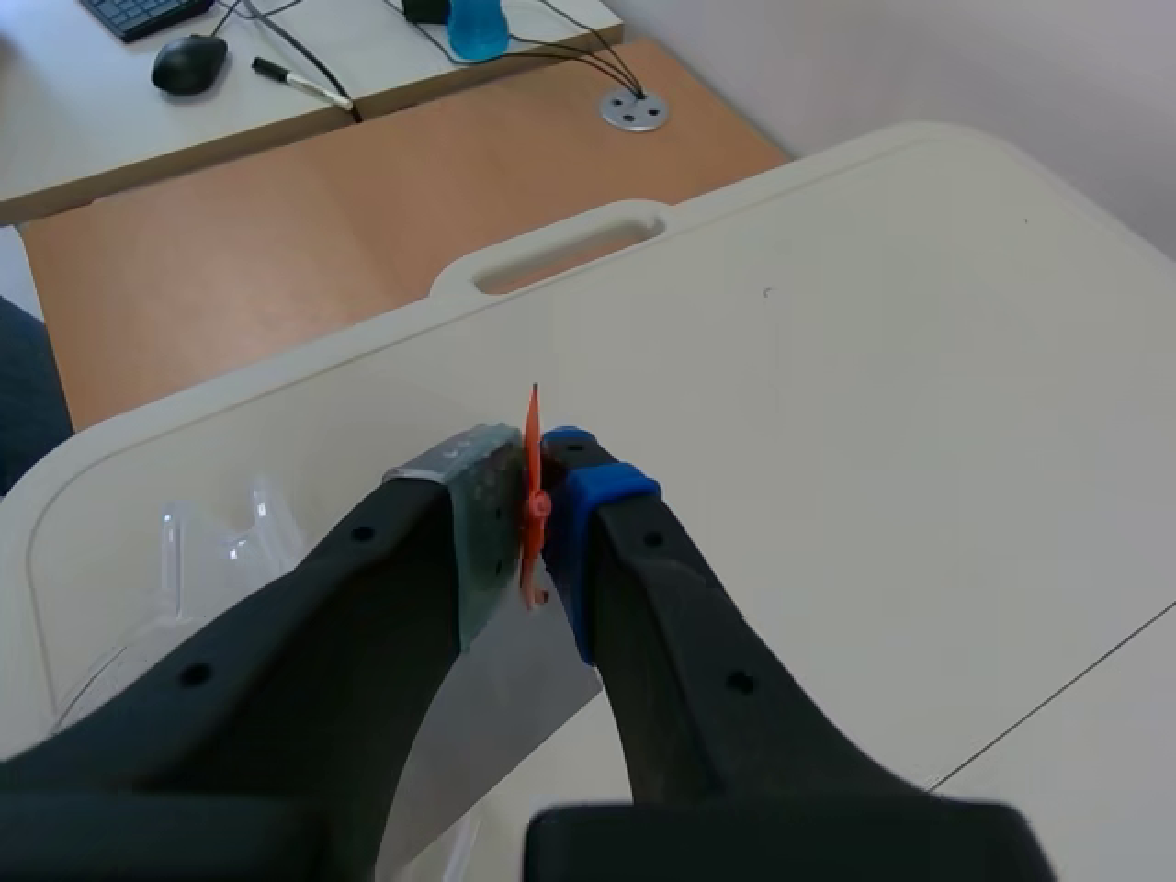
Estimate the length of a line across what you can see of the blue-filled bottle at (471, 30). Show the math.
Real size ≈ 6.3 cm
Endpoints: (449, 30), (508, 30)
Apparent size = 508 - 449 = 59 px
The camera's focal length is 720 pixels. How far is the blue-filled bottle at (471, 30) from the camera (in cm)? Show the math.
Distance from the camera = focal length · real size / apparent size = 720 · 6.3 / 59 = 76.9 cm
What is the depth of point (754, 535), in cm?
27.5
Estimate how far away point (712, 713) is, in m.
0.062
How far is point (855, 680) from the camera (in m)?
0.248
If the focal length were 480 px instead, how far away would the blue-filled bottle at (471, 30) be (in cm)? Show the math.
Distance from the camera = focal length · real size / apparent size = 480 · 6.3 / 59 = 51.3 cm
